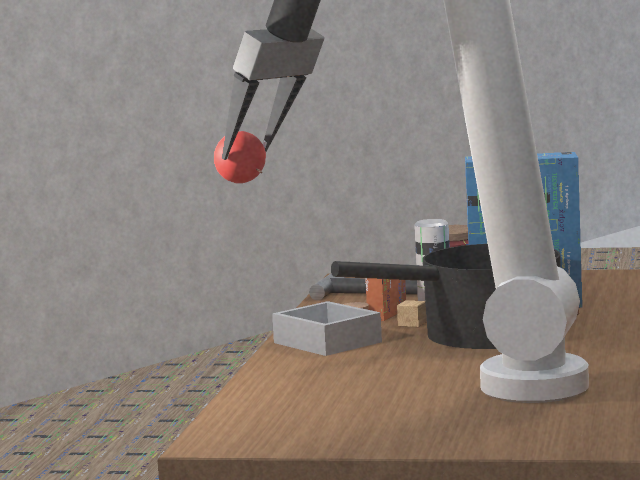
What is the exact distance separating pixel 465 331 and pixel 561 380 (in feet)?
1.041

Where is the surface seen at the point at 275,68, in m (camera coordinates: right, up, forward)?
(-0.057, 0.219, 2.391)

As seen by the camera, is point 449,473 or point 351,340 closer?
point 449,473

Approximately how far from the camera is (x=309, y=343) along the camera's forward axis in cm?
268.4

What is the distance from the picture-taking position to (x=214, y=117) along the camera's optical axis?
5.978 m

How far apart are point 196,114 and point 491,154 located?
3.643 meters

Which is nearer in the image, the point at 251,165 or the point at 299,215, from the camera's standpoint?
the point at 251,165

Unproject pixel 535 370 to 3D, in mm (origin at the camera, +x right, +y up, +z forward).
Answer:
(274, -166, 2376)

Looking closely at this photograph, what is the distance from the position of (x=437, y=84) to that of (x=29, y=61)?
1.849m

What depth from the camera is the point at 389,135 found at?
6601 mm

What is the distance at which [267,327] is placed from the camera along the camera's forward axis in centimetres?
623.6

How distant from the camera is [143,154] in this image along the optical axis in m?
5.773

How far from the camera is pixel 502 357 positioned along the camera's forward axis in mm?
2418

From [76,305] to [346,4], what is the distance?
1498 mm

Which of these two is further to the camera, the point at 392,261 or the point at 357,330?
the point at 392,261

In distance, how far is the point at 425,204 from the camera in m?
6.778

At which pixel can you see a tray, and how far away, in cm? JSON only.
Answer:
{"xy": [328, 336], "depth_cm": 265.7}

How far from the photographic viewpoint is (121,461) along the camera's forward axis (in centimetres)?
486.1
